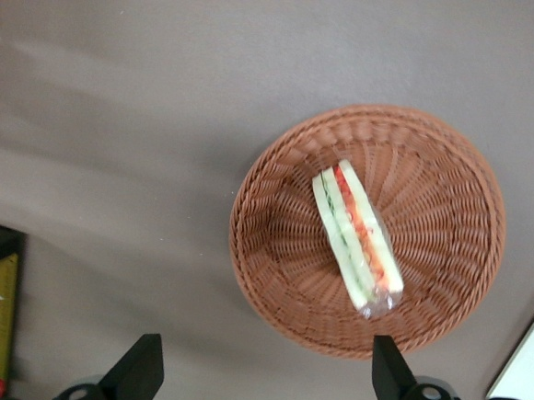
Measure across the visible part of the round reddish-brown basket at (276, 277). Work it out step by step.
True size ≈ 29.0 cm
Edge pixels: (231, 255), (503, 207)
Size in pixels = √((503 − 231)² + (255 − 207)²) = 276 px
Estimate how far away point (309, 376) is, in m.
0.510
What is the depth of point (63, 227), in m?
0.453
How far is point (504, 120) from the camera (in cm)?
39.0
